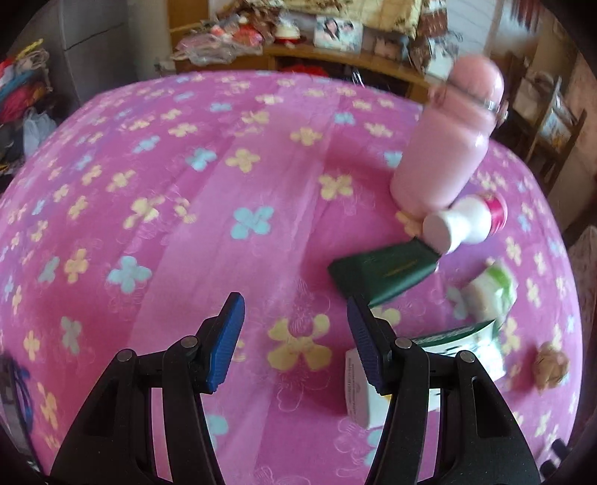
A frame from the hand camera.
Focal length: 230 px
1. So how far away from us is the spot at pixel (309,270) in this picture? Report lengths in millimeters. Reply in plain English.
Relative to the camera, the spot at pixel (309,270) sits at a depth of 170 mm.
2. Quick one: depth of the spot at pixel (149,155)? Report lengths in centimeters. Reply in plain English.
Seen from the camera, the spot at pixel (149,155) lies at a depth of 24.0 cm.
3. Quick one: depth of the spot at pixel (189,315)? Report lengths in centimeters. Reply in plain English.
The z-distance from the camera to the spot at pixel (189,315) is 14.4 cm.
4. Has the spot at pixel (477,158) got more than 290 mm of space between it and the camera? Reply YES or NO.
NO
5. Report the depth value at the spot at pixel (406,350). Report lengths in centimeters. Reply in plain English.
The spot at pixel (406,350) appears at a camera distance of 7.1 cm.
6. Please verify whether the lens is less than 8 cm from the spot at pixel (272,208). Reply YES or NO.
NO
